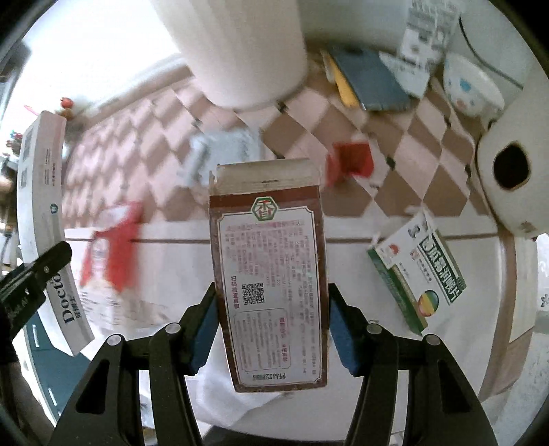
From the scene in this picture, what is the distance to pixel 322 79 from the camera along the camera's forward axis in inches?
9.02

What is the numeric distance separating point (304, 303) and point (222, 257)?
0.042 meters

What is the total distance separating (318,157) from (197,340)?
0.198 meters

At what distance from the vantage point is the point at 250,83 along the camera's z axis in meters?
0.213

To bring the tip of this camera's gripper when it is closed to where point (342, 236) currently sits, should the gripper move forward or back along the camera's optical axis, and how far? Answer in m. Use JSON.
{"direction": "forward", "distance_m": 0.057}

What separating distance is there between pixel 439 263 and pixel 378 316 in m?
0.077

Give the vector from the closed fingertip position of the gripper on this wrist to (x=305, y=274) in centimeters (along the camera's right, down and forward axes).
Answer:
(1.3, -1.7, -3.9)

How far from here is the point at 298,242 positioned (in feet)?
0.298

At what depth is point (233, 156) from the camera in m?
0.229

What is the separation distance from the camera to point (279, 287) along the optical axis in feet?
0.294

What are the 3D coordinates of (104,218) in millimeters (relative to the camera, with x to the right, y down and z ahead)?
(-279, -20, 270)

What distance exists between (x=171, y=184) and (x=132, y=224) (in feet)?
0.272

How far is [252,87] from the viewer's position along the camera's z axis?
0.220 metres

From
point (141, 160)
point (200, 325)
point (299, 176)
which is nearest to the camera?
point (200, 325)

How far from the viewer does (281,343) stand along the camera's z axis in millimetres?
88

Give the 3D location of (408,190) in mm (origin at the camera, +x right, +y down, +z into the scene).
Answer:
(136, -40, 180)

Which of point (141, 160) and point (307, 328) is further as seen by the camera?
point (141, 160)

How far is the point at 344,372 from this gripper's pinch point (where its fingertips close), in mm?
124

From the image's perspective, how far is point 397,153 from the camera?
190 millimetres

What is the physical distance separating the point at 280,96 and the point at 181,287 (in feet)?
0.849

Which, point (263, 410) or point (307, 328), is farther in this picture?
point (263, 410)

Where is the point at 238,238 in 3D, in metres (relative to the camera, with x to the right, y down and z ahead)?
(-0.015, 0.003, 0.092)

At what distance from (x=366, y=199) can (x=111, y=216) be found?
353mm

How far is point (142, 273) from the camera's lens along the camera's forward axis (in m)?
0.230

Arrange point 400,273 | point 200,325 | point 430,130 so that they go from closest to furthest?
point 200,325 → point 400,273 → point 430,130

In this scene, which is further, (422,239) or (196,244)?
(196,244)

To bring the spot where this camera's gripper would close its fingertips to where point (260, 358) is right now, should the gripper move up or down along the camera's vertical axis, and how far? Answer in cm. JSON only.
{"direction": "down", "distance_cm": 2.4}
